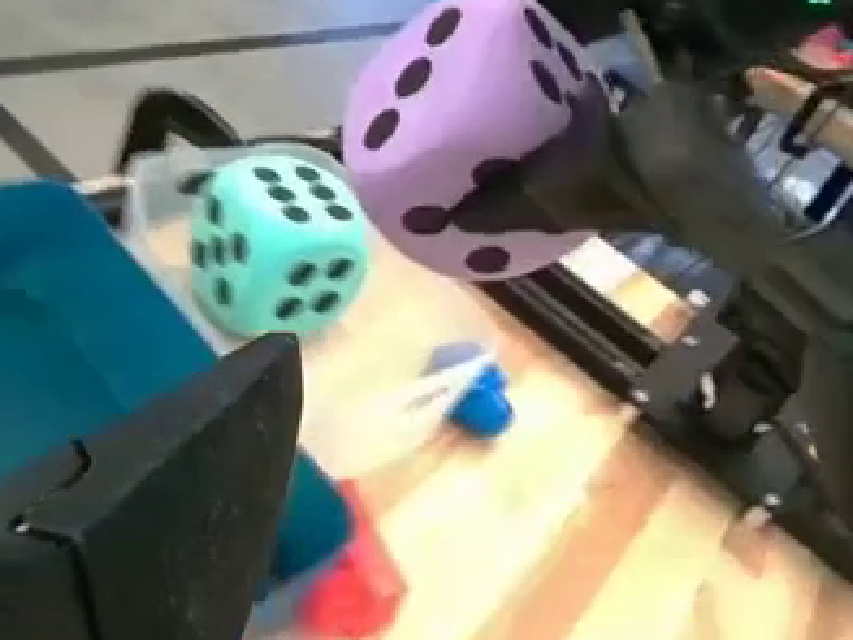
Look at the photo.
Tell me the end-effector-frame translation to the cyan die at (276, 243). Left by 4.9 in, down by 4.3 in, forward by 12.9 in
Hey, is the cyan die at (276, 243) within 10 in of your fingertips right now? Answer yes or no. No
